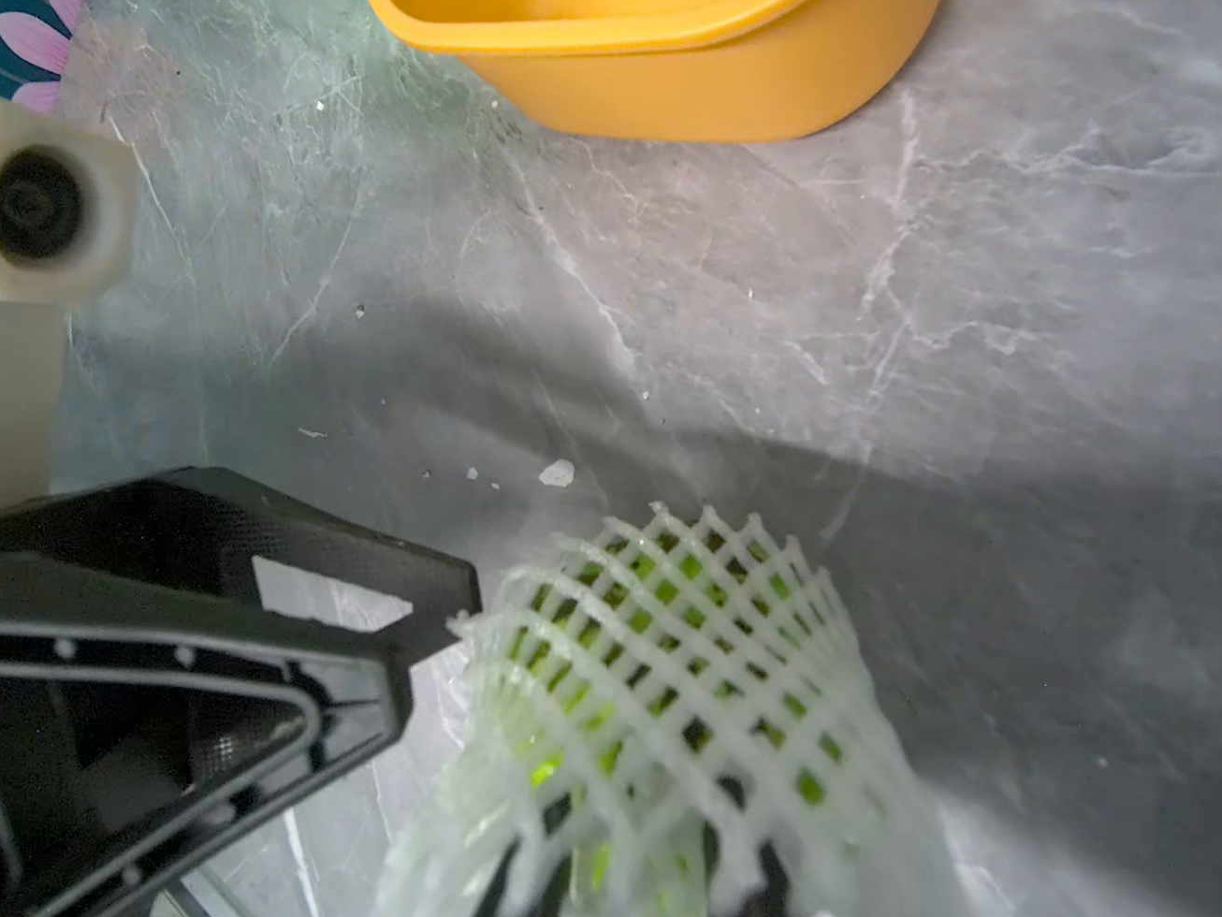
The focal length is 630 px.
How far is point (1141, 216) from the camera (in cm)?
14.2
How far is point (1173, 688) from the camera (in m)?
0.130
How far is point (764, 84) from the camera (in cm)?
15.1
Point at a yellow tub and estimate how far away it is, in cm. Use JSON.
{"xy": [643, 22], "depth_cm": 13.2}
